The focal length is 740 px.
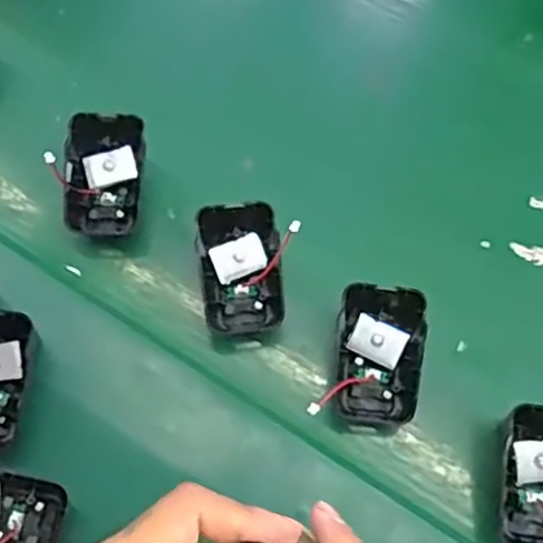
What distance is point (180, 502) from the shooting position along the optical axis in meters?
0.246

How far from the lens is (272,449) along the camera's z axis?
15.05 inches

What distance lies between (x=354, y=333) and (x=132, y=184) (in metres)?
0.156

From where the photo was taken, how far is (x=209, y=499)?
25.2cm

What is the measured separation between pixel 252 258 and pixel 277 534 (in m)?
0.181

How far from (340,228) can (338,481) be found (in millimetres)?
153

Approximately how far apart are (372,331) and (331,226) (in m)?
0.084

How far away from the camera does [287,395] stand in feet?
1.325

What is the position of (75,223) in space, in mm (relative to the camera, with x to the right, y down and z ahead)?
(-112, -27, 420)

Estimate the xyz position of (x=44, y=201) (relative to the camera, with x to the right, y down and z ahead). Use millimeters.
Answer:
(-139, -43, 448)

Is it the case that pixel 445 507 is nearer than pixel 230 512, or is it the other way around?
pixel 230 512

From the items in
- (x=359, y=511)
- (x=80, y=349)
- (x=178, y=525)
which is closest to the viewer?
(x=178, y=525)

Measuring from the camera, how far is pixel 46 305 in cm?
41.2

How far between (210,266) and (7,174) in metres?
0.151

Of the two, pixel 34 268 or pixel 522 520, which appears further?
pixel 34 268

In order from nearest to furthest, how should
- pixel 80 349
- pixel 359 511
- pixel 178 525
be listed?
1. pixel 178 525
2. pixel 359 511
3. pixel 80 349

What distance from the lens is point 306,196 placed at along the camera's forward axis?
0.453m

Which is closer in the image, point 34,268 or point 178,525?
point 178,525

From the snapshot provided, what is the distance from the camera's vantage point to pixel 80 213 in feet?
1.383

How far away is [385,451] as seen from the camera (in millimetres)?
395

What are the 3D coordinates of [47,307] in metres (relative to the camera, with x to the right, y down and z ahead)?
(-0.126, 0.020, 0.411)

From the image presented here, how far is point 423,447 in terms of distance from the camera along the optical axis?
39.3 cm

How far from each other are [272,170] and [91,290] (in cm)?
13.1
